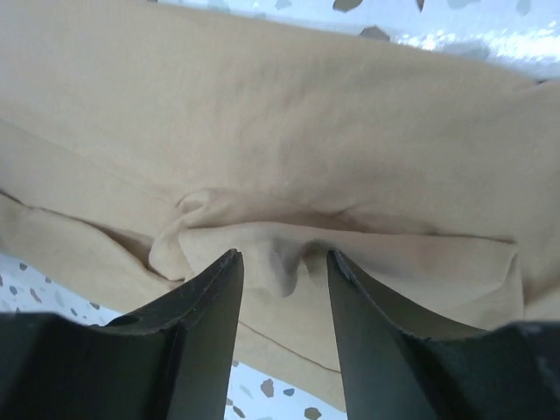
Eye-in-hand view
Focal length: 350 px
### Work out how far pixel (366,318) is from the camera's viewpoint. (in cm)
8.2 cm

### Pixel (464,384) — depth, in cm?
4.4 cm

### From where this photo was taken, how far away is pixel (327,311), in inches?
8.2 in

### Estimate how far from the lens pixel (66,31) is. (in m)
0.223 m

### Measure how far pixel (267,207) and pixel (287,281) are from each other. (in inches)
1.8 in

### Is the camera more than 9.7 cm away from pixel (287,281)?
Yes

